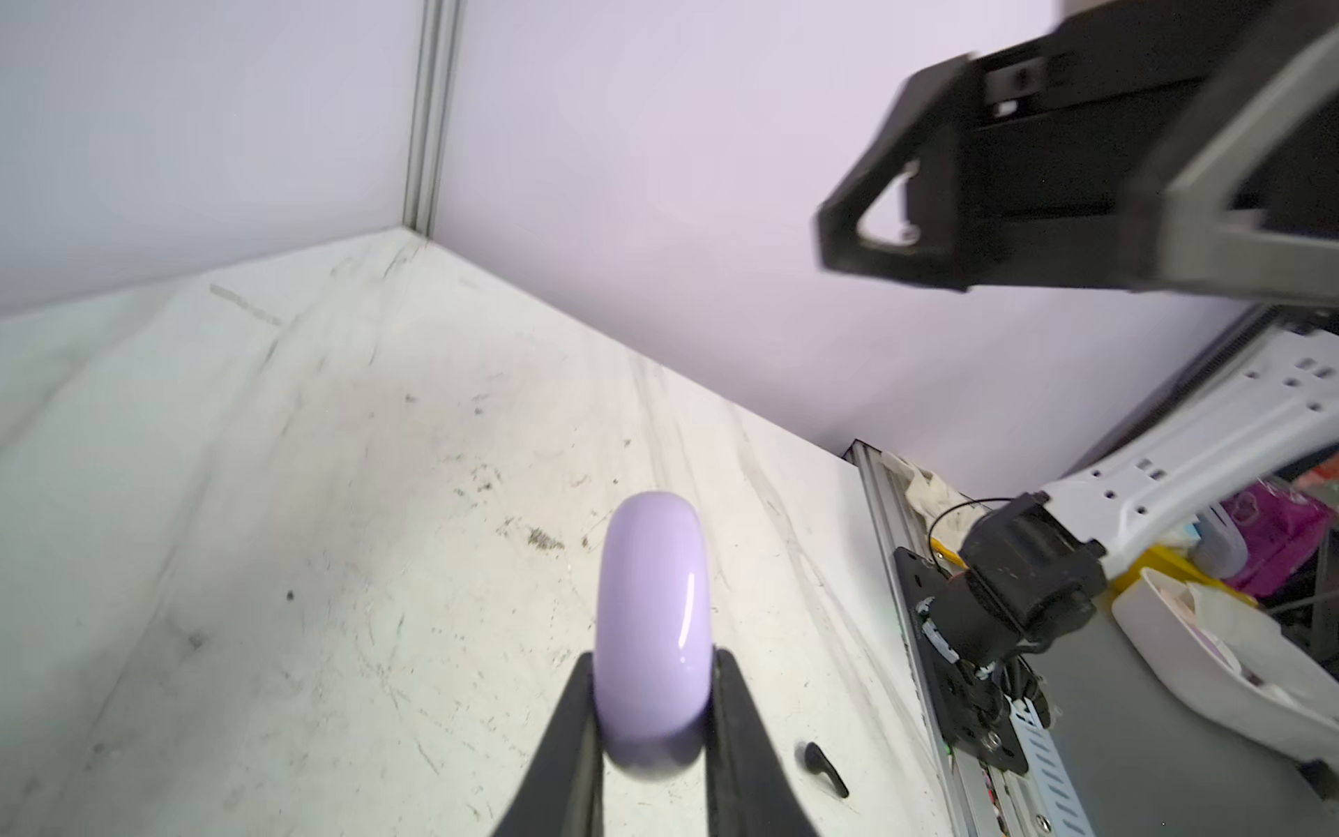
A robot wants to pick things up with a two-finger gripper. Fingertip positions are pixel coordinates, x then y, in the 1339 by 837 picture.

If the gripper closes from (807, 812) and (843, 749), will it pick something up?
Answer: Yes

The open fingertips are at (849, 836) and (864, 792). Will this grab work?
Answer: No

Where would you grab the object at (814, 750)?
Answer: [[814, 792], [833, 755]]

